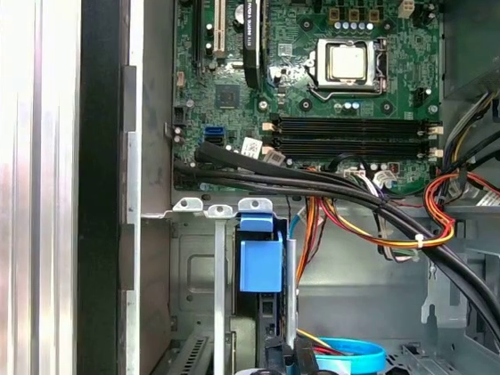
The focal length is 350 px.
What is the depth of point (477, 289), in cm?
22.5
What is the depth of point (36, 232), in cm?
33.3
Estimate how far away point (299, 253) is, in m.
0.336
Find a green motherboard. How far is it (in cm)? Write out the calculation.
Location: (214, 96)
Opposite edges: (174, 77), (439, 77)
Span in pixels = 439 - 174 = 265 px
True span ≈ 24.6 cm
Distance from the camera = focal length · true span / span in pixels = 350 · 24.6 / 265 = 32.5 cm
